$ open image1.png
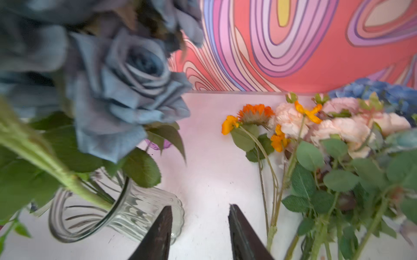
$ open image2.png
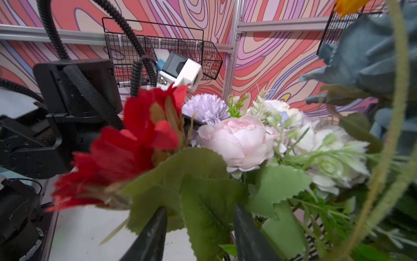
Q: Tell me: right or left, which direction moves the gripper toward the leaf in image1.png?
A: left
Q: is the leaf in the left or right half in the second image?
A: right
